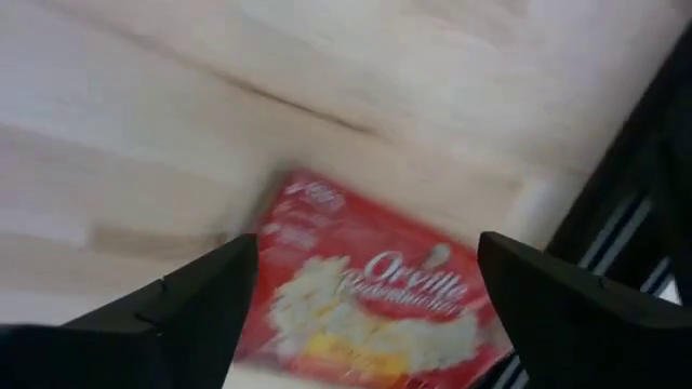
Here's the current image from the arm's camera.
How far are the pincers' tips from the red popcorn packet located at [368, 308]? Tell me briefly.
Roughly 89 millimeters.
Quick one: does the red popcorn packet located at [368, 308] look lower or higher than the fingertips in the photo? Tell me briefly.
In the photo, the red popcorn packet located at [368, 308] appears lower than the fingertips.
